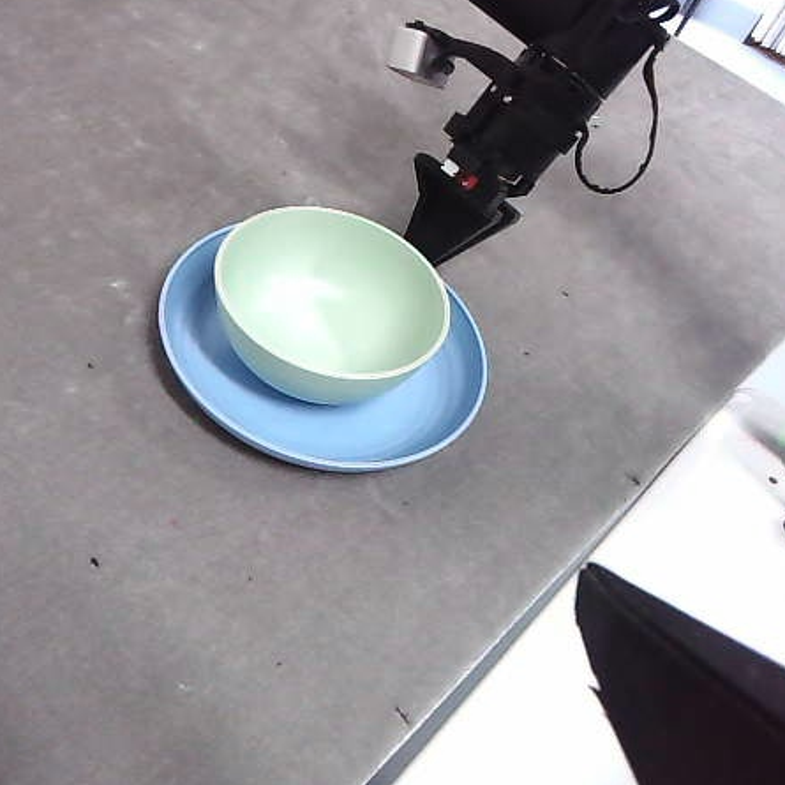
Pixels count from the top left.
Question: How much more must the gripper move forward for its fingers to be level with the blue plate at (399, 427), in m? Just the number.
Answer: 0.322

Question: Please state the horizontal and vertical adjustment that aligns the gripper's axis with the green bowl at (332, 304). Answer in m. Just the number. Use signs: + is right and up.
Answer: (0.030, -0.054)

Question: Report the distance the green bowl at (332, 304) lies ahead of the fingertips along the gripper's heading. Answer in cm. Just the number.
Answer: 40.3

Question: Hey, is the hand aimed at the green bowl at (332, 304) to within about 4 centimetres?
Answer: No

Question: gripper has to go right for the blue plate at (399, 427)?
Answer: Yes

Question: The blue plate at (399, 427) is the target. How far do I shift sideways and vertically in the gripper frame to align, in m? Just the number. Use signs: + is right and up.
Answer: (0.065, -0.107)

